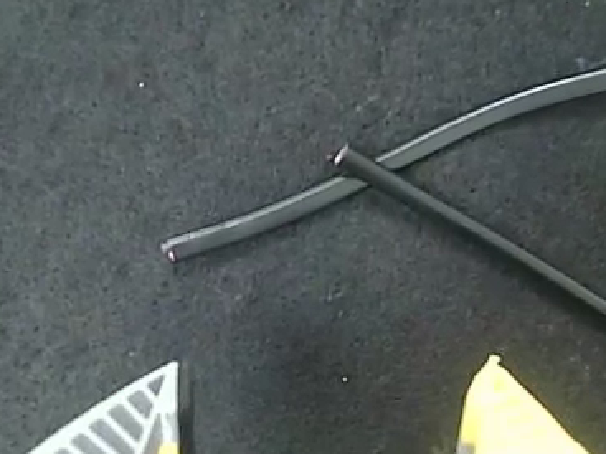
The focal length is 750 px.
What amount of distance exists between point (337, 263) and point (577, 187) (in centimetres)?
5.2

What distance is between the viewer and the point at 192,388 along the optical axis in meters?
0.153

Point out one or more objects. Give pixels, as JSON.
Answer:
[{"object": "cord", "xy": [260, 220]}]

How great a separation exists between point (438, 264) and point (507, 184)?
0.86 inches

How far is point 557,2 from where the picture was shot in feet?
0.529

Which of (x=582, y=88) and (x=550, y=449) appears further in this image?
(x=582, y=88)

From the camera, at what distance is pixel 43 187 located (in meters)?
0.146

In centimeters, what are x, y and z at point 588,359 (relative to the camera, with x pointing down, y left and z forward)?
(2.8, -6.0, 16.6)

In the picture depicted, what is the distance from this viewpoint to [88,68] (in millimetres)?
147

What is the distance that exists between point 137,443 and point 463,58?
10.1cm

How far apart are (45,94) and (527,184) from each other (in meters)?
0.100

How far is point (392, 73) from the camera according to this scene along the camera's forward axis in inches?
6.16

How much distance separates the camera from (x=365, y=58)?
15.5cm

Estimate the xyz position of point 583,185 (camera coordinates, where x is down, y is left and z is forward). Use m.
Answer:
(-0.008, -0.058, 0.164)

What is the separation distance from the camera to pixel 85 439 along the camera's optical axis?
106 mm

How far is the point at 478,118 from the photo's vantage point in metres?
0.159

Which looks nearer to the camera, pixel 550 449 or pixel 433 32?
pixel 550 449

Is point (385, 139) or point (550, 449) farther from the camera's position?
point (385, 139)
